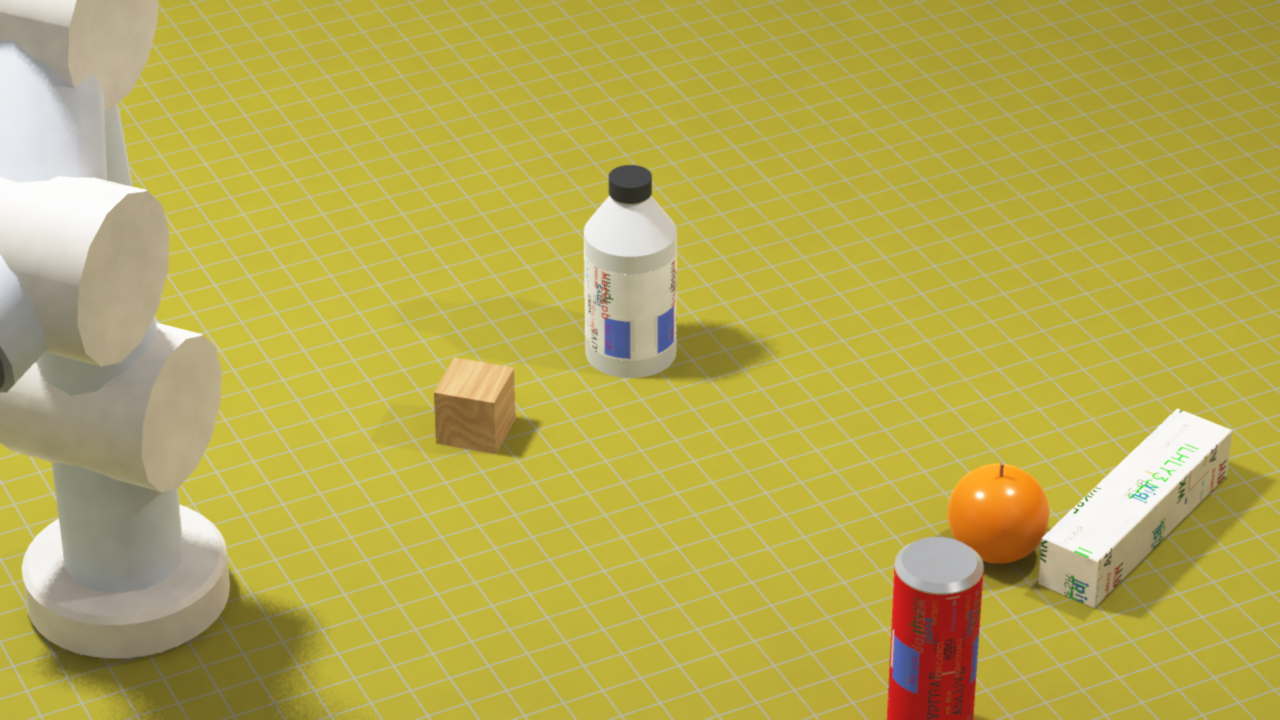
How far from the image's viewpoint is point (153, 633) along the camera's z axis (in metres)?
2.22

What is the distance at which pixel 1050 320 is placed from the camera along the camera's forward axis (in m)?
2.54

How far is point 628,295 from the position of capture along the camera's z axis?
2.44m

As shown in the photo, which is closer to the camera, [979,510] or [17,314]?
[17,314]

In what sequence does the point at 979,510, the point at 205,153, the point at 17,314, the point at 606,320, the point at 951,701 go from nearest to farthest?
the point at 17,314 < the point at 951,701 < the point at 979,510 < the point at 606,320 < the point at 205,153

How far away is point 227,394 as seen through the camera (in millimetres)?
2469

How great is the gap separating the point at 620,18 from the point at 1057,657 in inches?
34.10

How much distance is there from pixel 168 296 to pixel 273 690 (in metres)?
0.46

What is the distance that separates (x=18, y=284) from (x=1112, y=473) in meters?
0.78

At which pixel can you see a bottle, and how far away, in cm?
(630, 279), 243.6 cm

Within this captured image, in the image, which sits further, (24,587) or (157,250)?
(24,587)

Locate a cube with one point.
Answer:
[474, 405]

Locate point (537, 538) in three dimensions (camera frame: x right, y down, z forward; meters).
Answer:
(-0.068, 0.118, 2.334)

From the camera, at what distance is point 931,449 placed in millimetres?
2414

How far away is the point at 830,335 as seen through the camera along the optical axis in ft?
8.29

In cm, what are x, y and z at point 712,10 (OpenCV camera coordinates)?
(6.0, -28.9, 291.5)

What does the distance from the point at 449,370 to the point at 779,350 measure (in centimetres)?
24.9

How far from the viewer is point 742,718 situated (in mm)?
2185

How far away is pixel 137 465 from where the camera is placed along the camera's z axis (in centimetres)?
214.3
